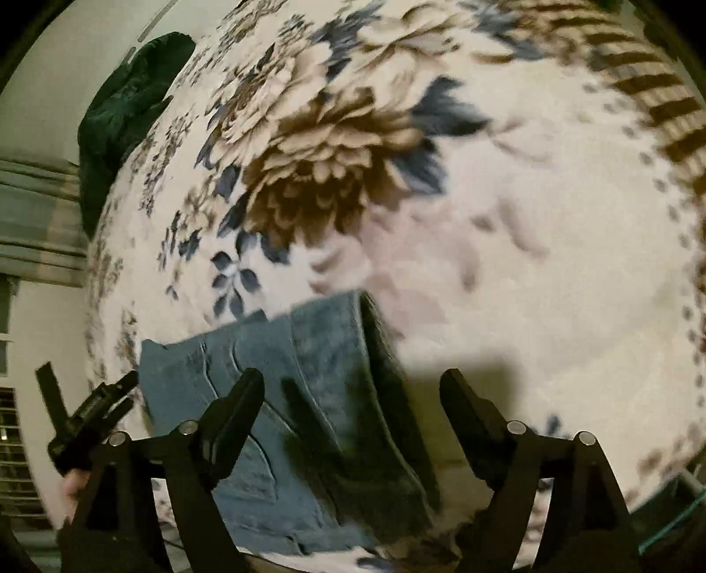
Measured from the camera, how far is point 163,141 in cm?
42.6

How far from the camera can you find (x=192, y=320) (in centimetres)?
26.4

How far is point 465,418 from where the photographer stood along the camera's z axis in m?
0.08

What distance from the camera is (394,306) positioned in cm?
16.2

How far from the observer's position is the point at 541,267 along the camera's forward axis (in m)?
0.12

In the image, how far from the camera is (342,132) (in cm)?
18.6

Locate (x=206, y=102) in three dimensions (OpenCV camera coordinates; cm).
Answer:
(-26.7, -35.5, 34.1)

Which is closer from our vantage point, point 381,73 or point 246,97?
point 381,73

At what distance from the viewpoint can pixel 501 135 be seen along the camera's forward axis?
0.429 feet

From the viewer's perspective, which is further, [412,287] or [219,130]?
[219,130]

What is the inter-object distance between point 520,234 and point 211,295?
26.9 cm

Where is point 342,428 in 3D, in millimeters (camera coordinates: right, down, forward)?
(-7, 83, 158)

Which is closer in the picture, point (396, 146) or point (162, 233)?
point (396, 146)

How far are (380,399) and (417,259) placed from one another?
8.7cm

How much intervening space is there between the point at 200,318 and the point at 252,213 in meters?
0.12

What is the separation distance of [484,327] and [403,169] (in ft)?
0.36

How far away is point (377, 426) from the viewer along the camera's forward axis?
5.86 inches

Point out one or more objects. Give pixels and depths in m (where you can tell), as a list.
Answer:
- jeans (282, 397): 0.175 m
- dark green cloth (127, 102)
